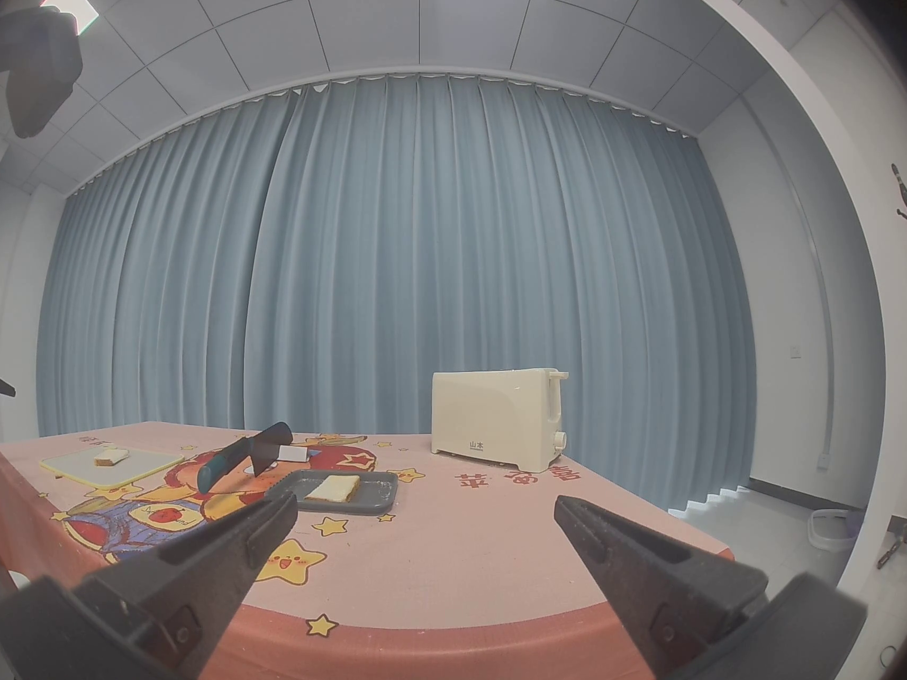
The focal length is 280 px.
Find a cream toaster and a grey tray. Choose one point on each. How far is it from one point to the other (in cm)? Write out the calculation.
Cream toaster: at (486, 415), depth ≈ 44.6 cm
Grey tray: at (366, 500), depth ≈ 31.0 cm
Offset across the image ≈ 19.0 cm
Depth offset = 44.6 − 31.0 = 13.6 cm
Distance = √(offset across the image² + depth offset²) = √(19.0² + 13.6²) = 23.4 cm
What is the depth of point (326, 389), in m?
1.197
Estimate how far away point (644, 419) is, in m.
1.204
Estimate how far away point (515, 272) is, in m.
1.245
